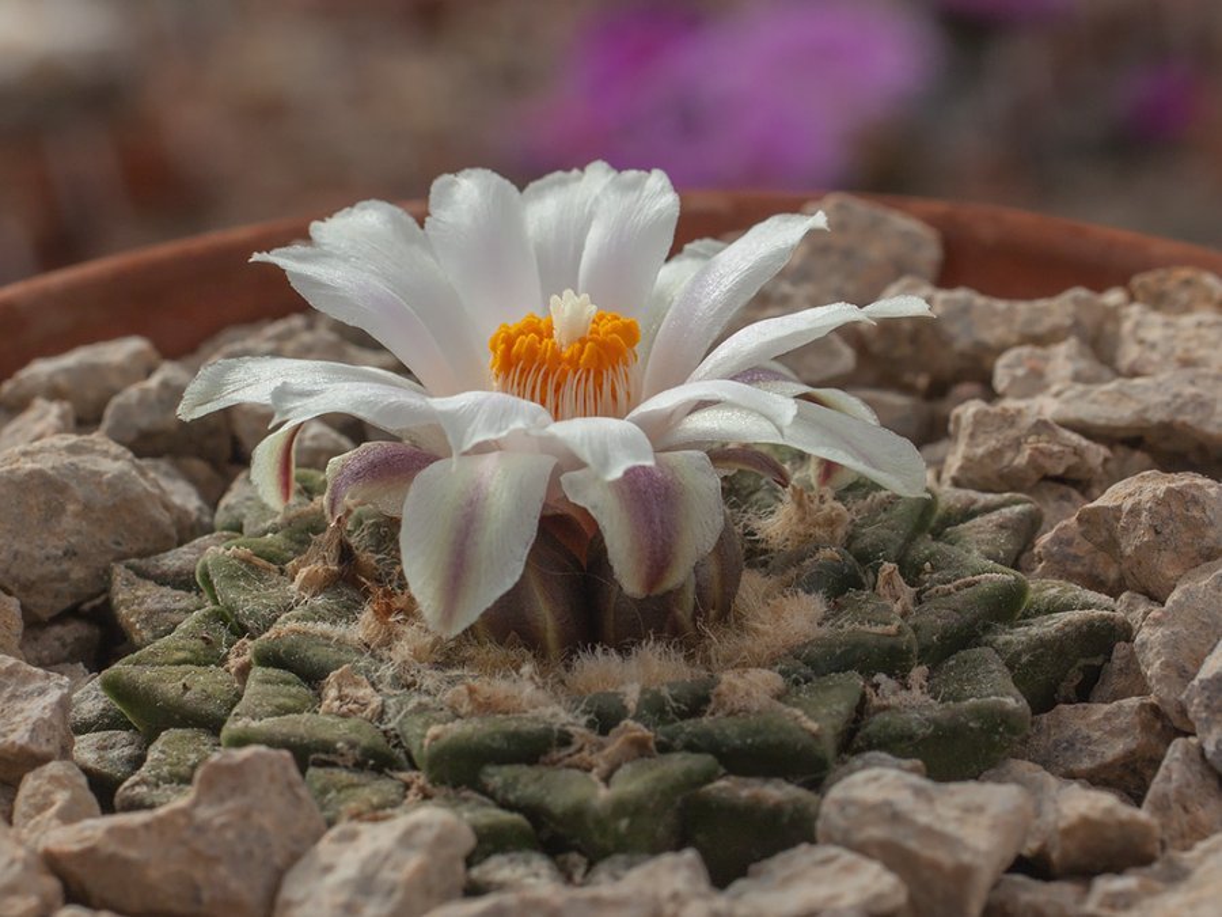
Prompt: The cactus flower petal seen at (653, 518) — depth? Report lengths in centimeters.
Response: 13.3 cm.

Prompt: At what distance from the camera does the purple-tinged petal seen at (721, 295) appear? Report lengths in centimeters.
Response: 14.7 cm.

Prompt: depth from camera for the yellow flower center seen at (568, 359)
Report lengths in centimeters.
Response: 14.1 cm.

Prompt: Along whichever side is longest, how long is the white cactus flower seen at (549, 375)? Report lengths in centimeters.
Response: 3.9 cm.

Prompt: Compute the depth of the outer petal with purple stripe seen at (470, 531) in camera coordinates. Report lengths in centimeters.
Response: 13.2 cm.

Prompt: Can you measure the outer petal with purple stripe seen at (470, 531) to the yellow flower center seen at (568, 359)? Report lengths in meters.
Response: 0.014 m.

